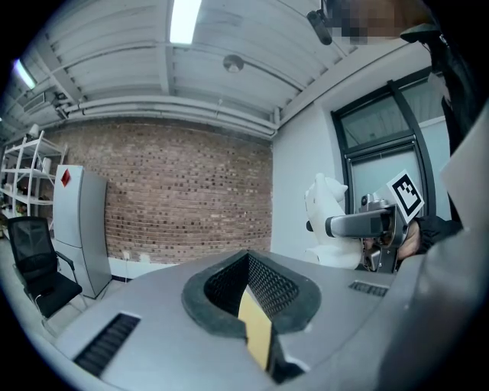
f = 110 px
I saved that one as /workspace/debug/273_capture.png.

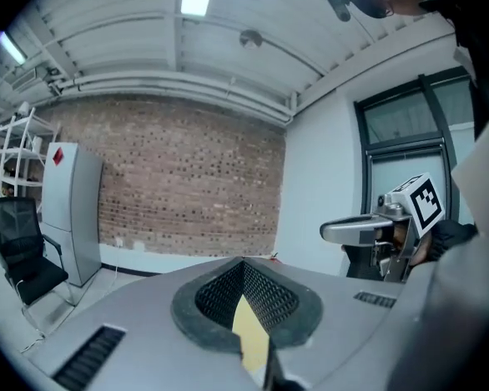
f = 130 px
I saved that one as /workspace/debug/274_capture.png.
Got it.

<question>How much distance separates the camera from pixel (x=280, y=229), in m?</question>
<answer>1.93</answer>
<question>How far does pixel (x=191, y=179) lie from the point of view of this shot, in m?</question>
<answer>1.50</answer>
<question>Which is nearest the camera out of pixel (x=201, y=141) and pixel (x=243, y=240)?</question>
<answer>pixel (x=201, y=141)</answer>
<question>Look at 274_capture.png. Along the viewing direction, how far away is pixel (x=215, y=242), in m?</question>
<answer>1.63</answer>
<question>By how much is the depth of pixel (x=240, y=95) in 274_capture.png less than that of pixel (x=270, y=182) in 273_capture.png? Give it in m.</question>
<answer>0.65</answer>
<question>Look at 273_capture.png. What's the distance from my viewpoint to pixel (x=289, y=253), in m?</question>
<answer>1.52</answer>
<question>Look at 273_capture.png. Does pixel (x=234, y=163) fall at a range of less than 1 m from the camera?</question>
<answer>No.</answer>
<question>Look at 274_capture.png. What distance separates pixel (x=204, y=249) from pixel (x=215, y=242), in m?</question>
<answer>0.16</answer>
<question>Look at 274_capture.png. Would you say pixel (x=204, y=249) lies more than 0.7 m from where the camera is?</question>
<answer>Yes.</answer>
